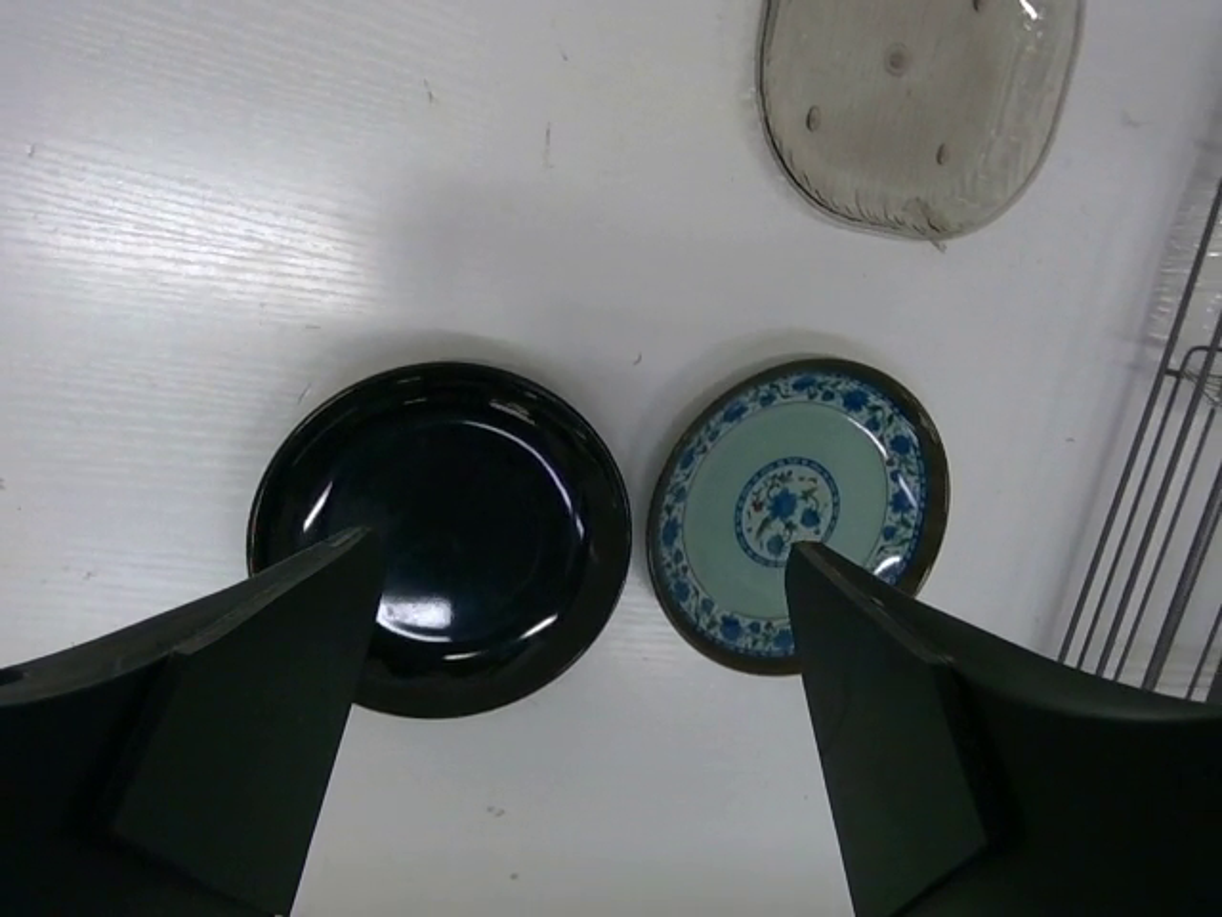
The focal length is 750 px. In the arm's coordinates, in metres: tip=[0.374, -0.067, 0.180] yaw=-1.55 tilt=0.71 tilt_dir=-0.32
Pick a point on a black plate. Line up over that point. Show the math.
Black plate: at (442, 535)
Going straight down, the gripper lands at: (489, 425)
Offset right in the image ~ -0.020 m
Offset up in the image ~ -0.047 m
Image right, in the arm's axes = (cos(yaw), sin(yaw)) = (cos(-1.55), sin(-1.55)) = (0.021, -1.000)
Image up, in the arm's axes = (-sin(yaw), cos(yaw)) = (1.000, 0.021)
Move = offset right * image right + offset up * image up = -0.020 * (0.021, -1.000) + (-0.047) * (1.000, 0.021) = (-0.047, 0.019) m
Target = tip + move = (0.374, -0.067) + (-0.047, 0.019) = (0.327, -0.048) m
Length of the move = sqrt((-0.047)**2 + 0.019**2) = 0.051 m
Lined up already (within 0.02 m)? 0.051 >= 0.02, so no
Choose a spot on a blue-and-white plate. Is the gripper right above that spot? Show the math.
Blue-and-white plate: at (800, 514)
Going straight down, the gripper lands at: (489, 425)
Offset right in the image ~ 0.145 m
Offset up in the image ~ -0.050 m
Image right, in the arm's axes = (cos(yaw), sin(yaw)) = (cos(-1.55), sin(-1.55)) = (0.021, -1.000)
Image up, in the arm's axes = (-sin(yaw), cos(yaw)) = (1.000, 0.021)
Move = offset right * image right + offset up * image up = 0.145 * (0.021, -1.000) + (-0.050) * (1.000, 0.021) = (-0.047, -0.146) m
Target = tip + move = (0.374, -0.067) + (-0.047, -0.146) = (0.327, -0.213) m
Length of the move = sqrt((-0.047)**2 + (-0.146)**2) = 0.153 m
Lined up (within 0.02 m)? 0.153 >= 0.02, so no
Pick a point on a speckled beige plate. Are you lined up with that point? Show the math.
Speckled beige plate: at (917, 107)
Going straight down, the gripper lands at: (489, 425)
Offset right in the image ~ 0.187 m
Offset up in the image ~ 0.130 m
Image right, in the arm's axes = (cos(yaw), sin(yaw)) = (cos(-1.55), sin(-1.55)) = (0.021, -1.000)
Image up, in the arm's axes = (-sin(yaw), cos(yaw)) = (1.000, 0.021)
Move = offset right * image right + offset up * image up = 0.187 * (0.021, -1.000) + 0.130 * (1.000, 0.021) = (0.134, -0.184) m
Target = tip + move = (0.374, -0.067) + (0.134, -0.184) = (0.508, -0.251) m
Length of the move = sqrt(0.134**2 + (-0.184)**2) = 0.228 m
Lined up (within 0.02 m)? 0.228 >= 0.02, so no
